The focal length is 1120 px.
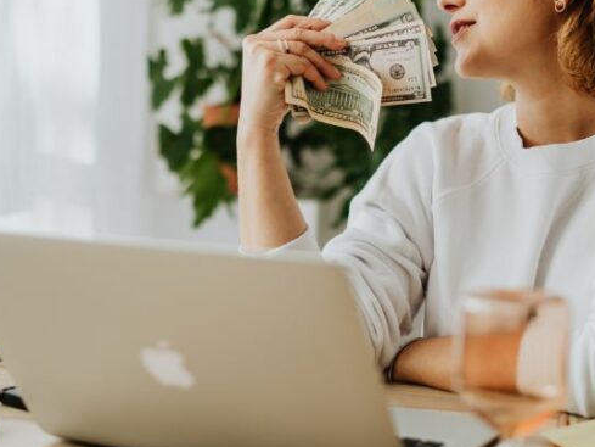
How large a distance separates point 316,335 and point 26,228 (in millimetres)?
2133

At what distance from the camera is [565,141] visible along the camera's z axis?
1.50m

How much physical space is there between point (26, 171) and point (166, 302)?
2.10 meters

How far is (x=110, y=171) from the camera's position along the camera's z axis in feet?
10.6

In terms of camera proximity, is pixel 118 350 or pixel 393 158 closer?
pixel 118 350

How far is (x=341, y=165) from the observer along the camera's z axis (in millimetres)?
3076

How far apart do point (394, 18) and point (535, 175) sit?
28cm

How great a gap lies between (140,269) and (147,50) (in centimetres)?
275

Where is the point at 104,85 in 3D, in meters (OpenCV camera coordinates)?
(-0.54, -0.39, 3.17)

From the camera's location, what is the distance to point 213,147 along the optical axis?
3064 mm

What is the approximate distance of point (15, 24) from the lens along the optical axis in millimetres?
2681

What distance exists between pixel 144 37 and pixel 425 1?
0.85 meters

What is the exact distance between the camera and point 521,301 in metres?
0.72

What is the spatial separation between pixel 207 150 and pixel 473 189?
1.65m

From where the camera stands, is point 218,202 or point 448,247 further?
point 218,202

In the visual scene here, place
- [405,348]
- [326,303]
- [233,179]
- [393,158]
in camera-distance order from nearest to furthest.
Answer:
[326,303] < [405,348] < [393,158] < [233,179]

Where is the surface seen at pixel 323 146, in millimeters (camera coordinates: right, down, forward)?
(74, -223, 3246)

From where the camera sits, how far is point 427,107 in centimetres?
305

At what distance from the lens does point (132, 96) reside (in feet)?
10.9

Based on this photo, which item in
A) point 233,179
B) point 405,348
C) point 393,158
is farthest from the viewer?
point 233,179

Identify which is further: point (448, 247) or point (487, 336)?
point (448, 247)

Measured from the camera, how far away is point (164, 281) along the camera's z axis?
762mm

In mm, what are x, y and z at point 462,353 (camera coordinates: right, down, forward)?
(109, 86, 740)
